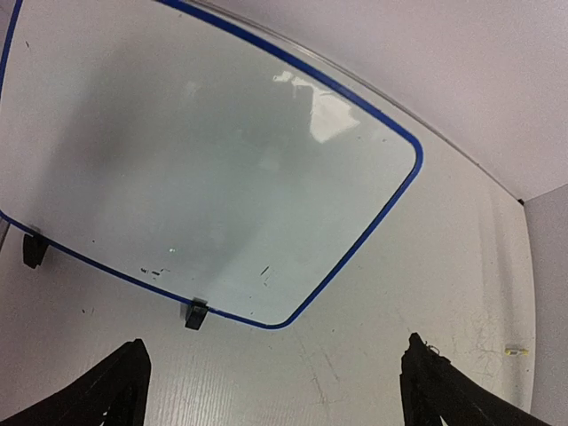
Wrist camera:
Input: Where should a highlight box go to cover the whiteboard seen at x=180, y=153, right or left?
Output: left
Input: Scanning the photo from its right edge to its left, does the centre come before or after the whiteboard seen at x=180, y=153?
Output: before
